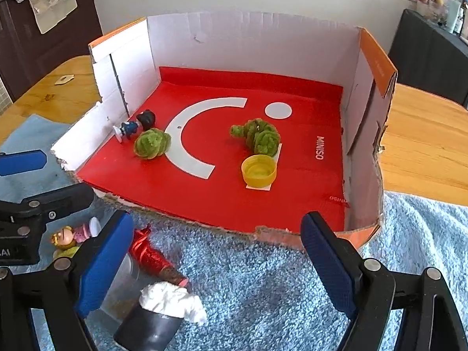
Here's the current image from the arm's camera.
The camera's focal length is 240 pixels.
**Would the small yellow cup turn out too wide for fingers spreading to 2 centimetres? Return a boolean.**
True

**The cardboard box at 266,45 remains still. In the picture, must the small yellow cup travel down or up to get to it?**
Up

